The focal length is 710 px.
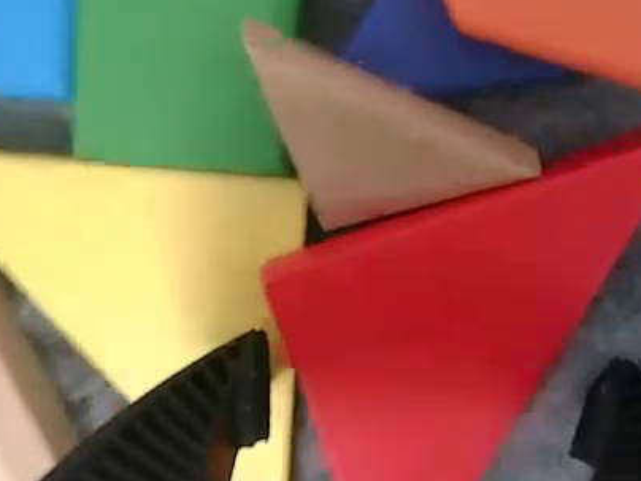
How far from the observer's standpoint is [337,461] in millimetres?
118

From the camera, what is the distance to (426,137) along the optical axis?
0.107m

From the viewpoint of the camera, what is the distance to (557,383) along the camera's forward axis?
123 millimetres

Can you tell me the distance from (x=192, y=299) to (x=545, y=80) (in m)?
0.067

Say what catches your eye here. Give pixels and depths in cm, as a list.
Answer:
- blue triangle (8, 19): 11.6 cm

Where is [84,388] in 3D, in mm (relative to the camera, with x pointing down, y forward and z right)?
(28, 137, -45)

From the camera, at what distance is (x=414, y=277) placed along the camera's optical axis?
0.106 metres

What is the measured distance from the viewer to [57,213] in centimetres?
12.1

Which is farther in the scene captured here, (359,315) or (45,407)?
(45,407)

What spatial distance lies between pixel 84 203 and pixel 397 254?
2.11 inches

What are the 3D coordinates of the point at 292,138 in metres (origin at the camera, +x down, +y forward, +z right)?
(-0.015, 0.108, -0.004)

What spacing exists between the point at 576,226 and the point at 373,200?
3.1 centimetres

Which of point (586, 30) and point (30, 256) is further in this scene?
point (30, 256)

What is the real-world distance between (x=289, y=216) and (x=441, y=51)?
0.035 meters

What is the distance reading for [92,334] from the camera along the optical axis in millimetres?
125

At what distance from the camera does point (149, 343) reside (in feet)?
0.406

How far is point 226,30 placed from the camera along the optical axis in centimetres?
11.1
